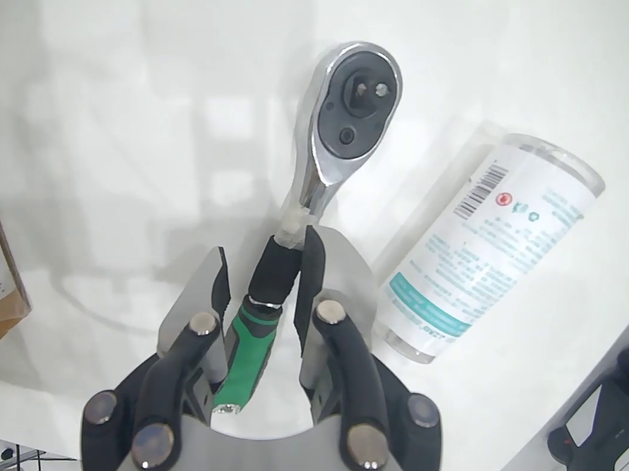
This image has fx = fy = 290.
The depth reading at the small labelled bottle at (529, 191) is 94 mm.
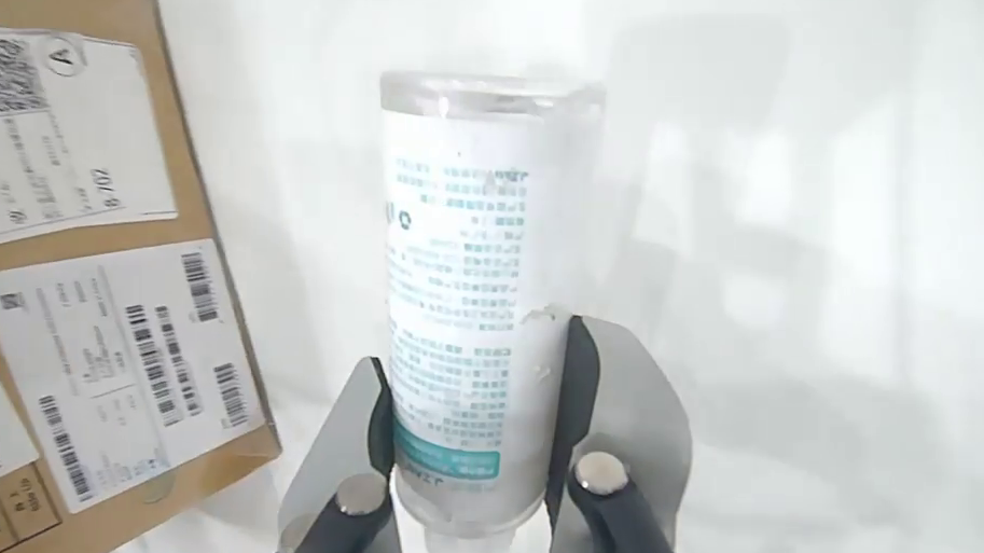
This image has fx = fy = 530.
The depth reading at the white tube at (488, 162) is 79 mm.
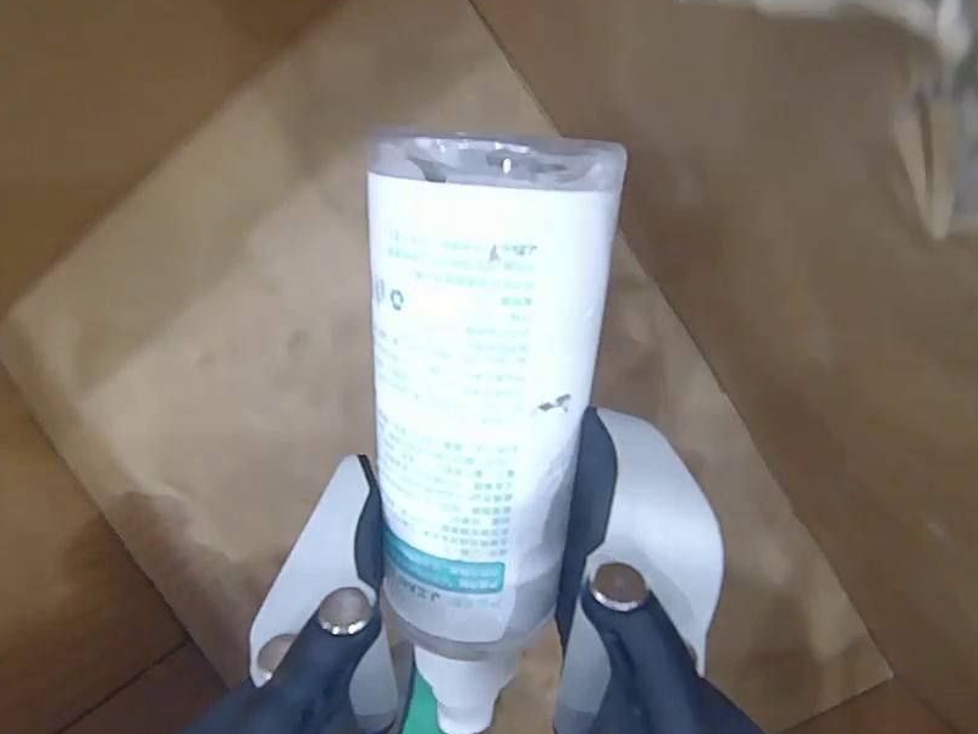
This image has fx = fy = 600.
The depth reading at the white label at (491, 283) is 94 mm.
